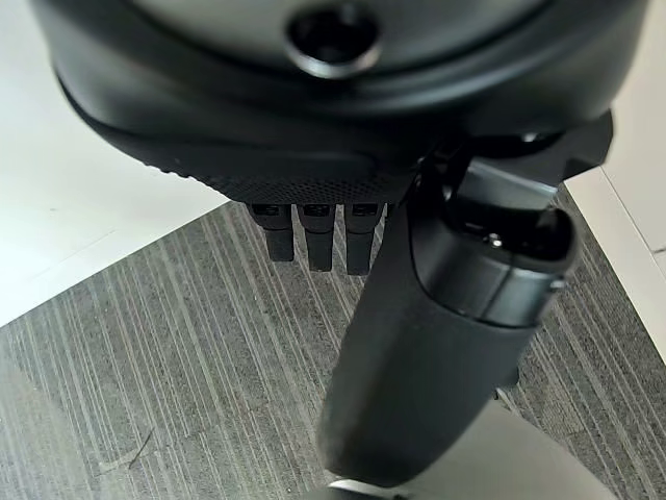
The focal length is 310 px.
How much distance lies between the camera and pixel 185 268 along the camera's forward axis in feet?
1.965

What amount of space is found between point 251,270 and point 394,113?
56.9cm

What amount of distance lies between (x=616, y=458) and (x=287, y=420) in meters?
0.523

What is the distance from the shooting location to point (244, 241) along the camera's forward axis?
0.593 meters

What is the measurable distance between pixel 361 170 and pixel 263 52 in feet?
0.086

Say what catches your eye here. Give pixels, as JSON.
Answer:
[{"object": "striped floor", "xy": [156, 365]}]

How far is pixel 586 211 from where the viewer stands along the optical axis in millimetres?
490

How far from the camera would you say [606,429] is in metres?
0.479

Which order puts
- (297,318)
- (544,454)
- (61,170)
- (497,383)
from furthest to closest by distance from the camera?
1. (297,318)
2. (61,170)
3. (544,454)
4. (497,383)

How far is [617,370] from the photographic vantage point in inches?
18.95

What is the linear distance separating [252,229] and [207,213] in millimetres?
96

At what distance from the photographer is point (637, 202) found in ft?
1.274

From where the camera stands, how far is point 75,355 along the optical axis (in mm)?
616

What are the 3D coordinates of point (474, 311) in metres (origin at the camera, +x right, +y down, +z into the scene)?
(0.024, 0.009, 0.059)

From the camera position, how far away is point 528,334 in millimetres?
62

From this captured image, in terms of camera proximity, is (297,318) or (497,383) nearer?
(497,383)

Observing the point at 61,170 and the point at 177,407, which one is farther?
the point at 177,407

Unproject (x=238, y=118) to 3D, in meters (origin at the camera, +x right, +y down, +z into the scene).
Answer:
(-0.018, -0.024, 0.051)
